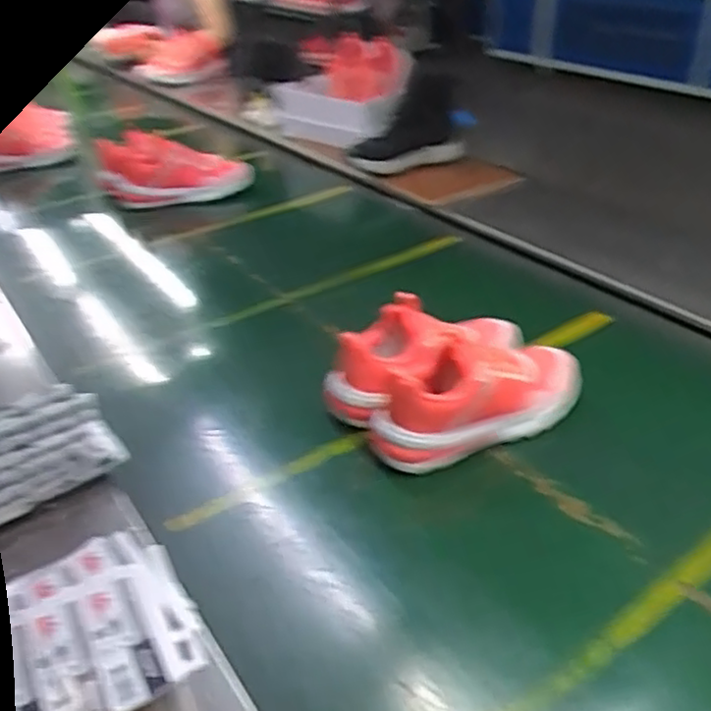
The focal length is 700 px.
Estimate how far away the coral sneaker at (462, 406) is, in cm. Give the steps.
Edges: (368, 436), (578, 361)
True size parallel to the image plane ≈ 25.8 cm
Size in the image = sqrt((578 - 368)^2 + (436 - 361)^2) = 223 px
Distance = focal length * true size / size in the image = 700 * 25.8 / 223 = 81.0 cm
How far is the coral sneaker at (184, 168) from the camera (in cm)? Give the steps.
Edges: (96, 174), (255, 174)
True size parallel to the image plane ≈ 35.1 cm
Size in the image = 255 - 96 = 159 px
Distance = focal length * true size / size in the image = 700 * 35.1 / 159 = 154.5 cm
